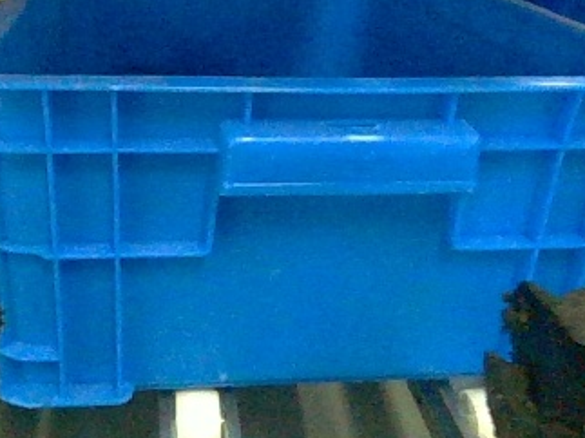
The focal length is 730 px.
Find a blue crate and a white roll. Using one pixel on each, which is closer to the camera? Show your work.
Blue crate: at (287, 167), depth ≈ 28.3 cm
White roll: at (198, 406), depth ≈ 35.2 cm
Compare the depths: 28.3 < 35.2
Closer: blue crate
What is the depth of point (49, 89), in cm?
27.7
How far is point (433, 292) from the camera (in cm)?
33.6
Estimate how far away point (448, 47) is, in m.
0.53
